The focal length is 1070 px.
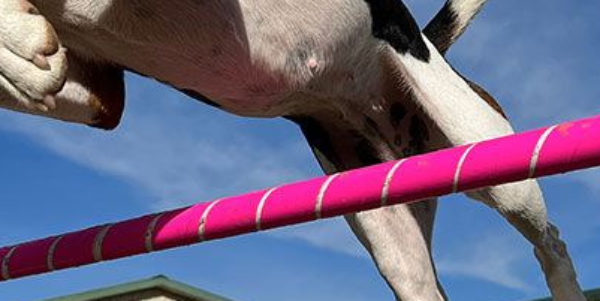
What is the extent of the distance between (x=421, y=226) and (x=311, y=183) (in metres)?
1.29

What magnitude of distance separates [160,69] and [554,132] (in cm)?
108

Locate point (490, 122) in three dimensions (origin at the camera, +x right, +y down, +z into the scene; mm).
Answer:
(493, -75, 2824)

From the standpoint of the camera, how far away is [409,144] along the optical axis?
296 centimetres

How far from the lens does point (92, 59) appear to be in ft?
8.34

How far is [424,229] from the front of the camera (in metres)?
3.26

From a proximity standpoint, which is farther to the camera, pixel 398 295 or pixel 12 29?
pixel 398 295

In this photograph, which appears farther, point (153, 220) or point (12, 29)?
point (153, 220)

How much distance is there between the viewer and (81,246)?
7.94 feet

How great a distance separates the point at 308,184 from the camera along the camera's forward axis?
2018 millimetres

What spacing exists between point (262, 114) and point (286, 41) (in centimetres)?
32

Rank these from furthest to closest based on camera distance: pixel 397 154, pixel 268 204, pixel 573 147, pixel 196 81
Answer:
pixel 397 154, pixel 196 81, pixel 268 204, pixel 573 147

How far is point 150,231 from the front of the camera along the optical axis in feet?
7.41

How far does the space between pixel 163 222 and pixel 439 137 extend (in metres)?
0.93

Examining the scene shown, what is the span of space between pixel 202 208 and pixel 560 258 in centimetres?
117

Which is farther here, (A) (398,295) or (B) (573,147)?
(A) (398,295)

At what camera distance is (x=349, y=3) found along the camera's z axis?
2605 mm

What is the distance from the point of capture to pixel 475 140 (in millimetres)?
2762

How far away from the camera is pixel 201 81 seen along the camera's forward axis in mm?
2491

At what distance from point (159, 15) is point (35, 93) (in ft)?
2.13

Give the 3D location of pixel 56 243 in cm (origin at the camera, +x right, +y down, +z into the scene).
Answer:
(-58, 22, 251)

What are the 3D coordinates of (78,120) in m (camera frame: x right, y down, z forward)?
(-0.55, -0.07, 2.61)

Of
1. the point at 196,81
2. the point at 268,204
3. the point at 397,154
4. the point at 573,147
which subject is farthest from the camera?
the point at 397,154
